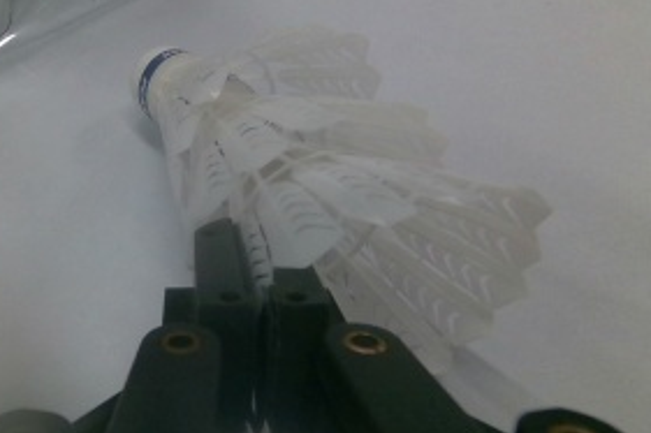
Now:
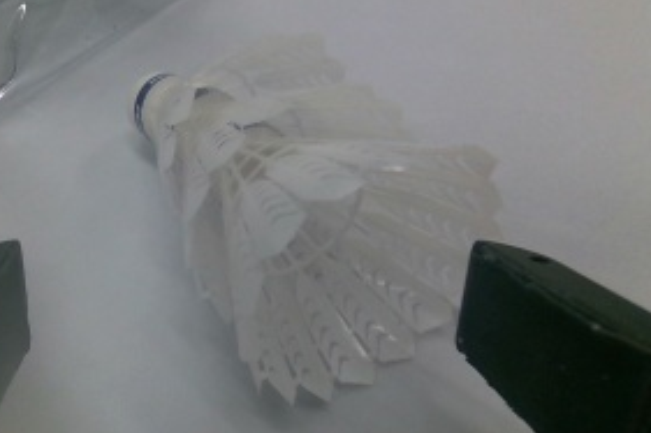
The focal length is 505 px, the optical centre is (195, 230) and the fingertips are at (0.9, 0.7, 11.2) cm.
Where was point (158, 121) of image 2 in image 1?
[169, 101]
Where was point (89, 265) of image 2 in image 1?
[72, 248]
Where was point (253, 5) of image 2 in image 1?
out of view
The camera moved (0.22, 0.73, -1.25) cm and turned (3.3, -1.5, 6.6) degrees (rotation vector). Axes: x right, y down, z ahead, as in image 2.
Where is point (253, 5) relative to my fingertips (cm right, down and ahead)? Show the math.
Match in image 1: out of view, so can't triangulate
Depth ≈ 24.5 cm
Right of the camera = (x - centre x) · depth / focal length = (253 - 195) · 24.5 / 505 = 2.8 cm
Down from the camera = (y - centre y) · depth / focal length = (5 - 230) · 24.5 / 505 = -10.9 cm
Offset = (right, down, depth) - fingertips = (2.8, -10.9, 24.5) - (0.9, 0.7, 11.2) = (1.9, -11.6, 13.3) cm
Would closing now pinch that exact spot? no
